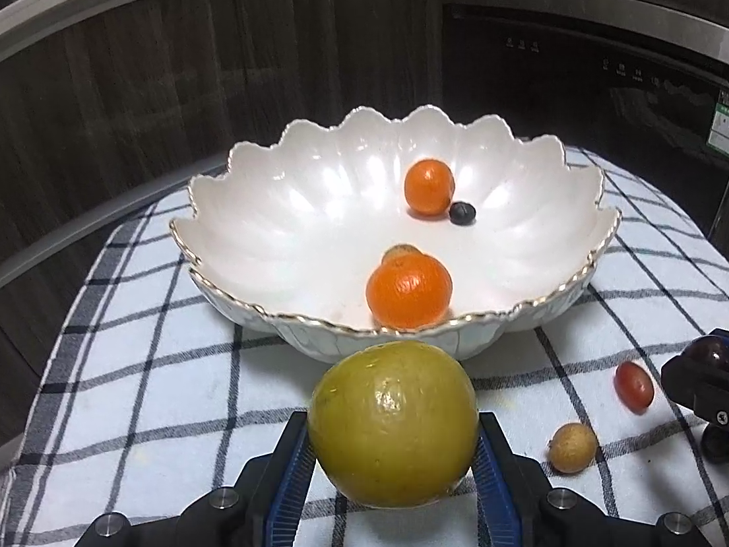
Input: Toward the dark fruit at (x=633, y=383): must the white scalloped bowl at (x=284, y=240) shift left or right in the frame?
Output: right
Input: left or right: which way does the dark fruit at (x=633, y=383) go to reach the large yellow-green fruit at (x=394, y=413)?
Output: left
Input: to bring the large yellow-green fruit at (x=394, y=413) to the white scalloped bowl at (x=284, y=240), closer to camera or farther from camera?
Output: farther
